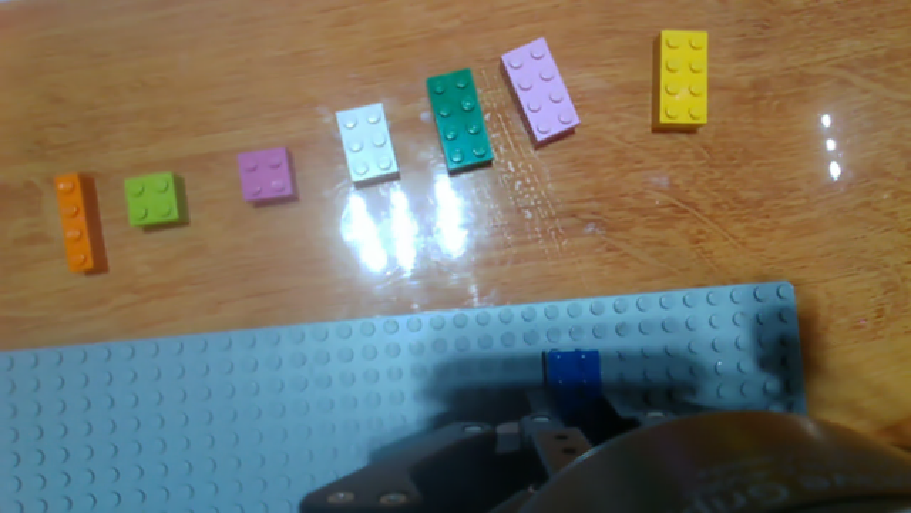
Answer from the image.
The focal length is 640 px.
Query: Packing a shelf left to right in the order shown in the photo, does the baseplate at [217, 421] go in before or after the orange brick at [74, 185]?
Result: after
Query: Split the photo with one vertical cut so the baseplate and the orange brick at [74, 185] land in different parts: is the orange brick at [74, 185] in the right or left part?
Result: left
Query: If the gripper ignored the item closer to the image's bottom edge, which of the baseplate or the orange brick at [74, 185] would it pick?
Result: the orange brick
